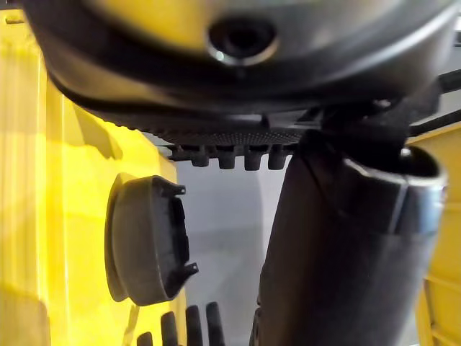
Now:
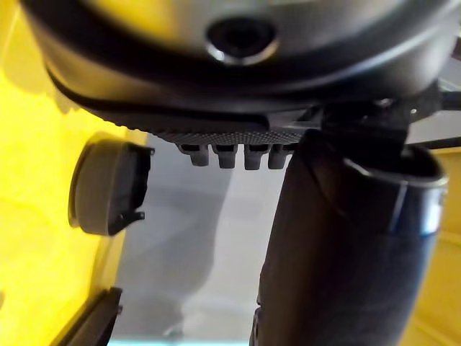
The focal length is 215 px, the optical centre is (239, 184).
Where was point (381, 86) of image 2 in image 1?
on the gripper
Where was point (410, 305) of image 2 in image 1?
on the gripper
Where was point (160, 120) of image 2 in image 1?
on the gripper
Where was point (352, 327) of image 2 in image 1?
on the gripper
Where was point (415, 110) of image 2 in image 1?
on the gripper
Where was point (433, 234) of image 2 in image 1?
on the gripper
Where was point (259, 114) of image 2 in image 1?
on the gripper
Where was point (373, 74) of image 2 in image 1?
on the gripper
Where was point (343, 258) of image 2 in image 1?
on the gripper
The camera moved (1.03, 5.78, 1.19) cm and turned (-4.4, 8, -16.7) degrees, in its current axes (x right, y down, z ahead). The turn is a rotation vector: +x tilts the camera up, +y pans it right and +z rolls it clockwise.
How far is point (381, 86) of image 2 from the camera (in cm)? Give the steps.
Same point in image 1: it moves with the camera, so can't triangulate
Depth: about 4.7 cm
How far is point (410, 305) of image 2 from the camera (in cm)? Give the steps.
Same point in image 1: it moves with the camera, so can't triangulate
Depth: about 4.9 cm
